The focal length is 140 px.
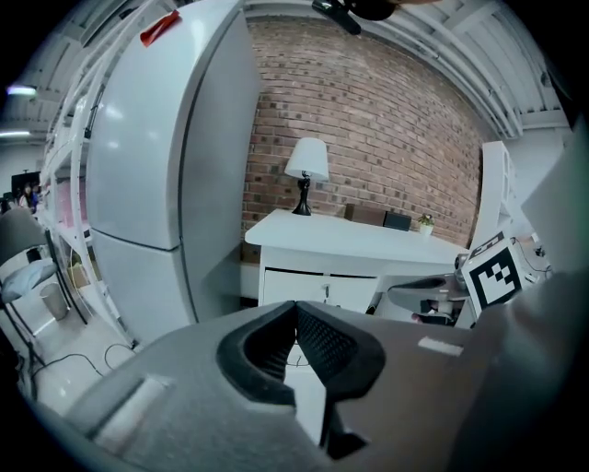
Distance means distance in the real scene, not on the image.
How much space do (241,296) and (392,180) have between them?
4.418 feet

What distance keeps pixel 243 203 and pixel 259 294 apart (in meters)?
0.62

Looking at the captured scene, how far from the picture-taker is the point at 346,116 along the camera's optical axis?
0.69 metres

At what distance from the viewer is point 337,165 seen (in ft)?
2.52

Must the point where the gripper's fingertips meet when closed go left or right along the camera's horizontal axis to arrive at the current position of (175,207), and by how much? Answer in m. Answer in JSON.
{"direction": "left", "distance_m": 0.269}

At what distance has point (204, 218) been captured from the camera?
0.39 m

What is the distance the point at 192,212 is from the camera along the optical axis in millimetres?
322

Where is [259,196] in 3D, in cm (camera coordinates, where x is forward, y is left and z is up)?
(80.2, 21.2, 21.9)

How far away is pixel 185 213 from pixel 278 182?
0.58 metres

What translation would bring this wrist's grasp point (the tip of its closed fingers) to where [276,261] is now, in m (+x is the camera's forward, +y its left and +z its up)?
(0.212, 0.050, -0.012)

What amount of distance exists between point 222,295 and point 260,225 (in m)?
0.48

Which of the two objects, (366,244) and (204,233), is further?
(204,233)

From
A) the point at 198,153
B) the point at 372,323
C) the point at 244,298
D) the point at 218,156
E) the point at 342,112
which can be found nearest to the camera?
the point at 372,323

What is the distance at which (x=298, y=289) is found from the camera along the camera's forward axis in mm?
336

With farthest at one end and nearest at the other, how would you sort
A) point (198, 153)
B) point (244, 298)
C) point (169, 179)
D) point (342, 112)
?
1. point (244, 298)
2. point (342, 112)
3. point (198, 153)
4. point (169, 179)

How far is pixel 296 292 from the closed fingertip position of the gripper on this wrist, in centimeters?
24.8

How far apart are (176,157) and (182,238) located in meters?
0.19

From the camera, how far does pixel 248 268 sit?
889mm

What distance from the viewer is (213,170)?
391mm

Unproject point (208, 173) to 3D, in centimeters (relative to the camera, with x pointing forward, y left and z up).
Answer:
(36.4, 26.1, 18.1)

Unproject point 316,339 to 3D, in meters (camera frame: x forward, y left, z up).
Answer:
(0.079, -0.014, -0.071)

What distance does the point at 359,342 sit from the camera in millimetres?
52

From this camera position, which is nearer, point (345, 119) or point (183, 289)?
point (183, 289)

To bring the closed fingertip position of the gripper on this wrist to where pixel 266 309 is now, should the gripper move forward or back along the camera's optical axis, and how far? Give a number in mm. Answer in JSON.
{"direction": "back", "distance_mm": 19}

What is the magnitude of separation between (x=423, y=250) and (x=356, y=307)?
10.91 inches

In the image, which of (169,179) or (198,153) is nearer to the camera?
(169,179)

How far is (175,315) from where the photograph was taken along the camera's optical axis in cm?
29.5
